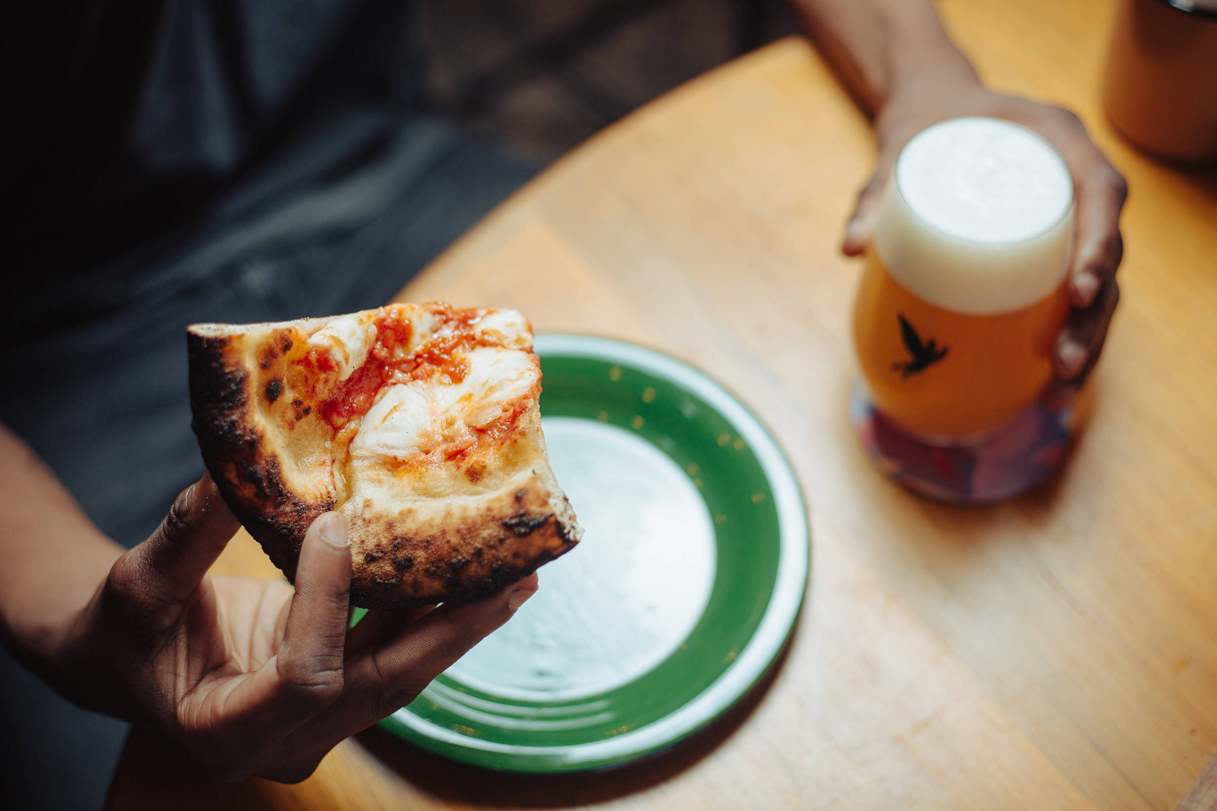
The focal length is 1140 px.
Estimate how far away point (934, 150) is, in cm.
44.4
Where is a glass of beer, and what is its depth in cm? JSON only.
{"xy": [963, 300], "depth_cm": 43.4}
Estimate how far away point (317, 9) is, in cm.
63.9
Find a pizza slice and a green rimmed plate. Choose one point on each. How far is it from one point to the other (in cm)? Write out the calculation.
Pizza slice: at (387, 446), depth ≈ 40.8 cm
Green rimmed plate: at (633, 573), depth ≈ 47.9 cm
Offset across the image ≈ 10.5 cm
Depth offset = 47.9 − 40.8 = 7.1 cm
Total distance = √(offset across the image² + depth offset²) = √(10.5² + 7.1²) = 12.7 cm
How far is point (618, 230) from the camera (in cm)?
58.0
